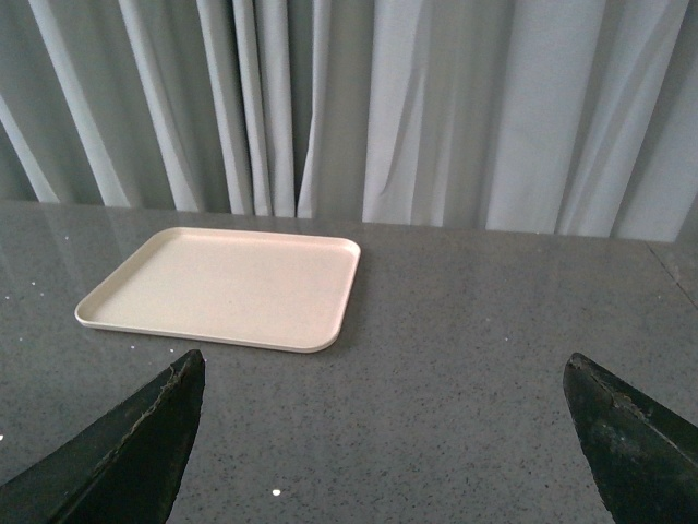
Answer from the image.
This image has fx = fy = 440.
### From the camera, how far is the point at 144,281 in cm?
55.1

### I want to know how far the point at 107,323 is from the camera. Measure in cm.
47.1

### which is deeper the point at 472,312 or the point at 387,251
point at 387,251

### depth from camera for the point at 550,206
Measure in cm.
61.5

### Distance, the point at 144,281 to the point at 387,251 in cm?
32.4

